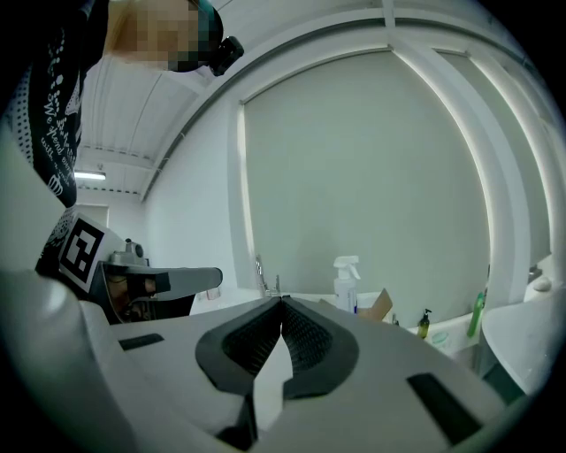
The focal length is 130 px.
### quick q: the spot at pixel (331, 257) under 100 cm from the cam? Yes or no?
yes

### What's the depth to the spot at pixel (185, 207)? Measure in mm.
approximately 1148 mm

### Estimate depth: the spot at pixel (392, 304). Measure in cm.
approximately 31 cm

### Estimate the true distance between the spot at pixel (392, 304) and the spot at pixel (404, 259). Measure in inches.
approximately 15 in

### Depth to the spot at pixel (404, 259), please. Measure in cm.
approximately 55 cm

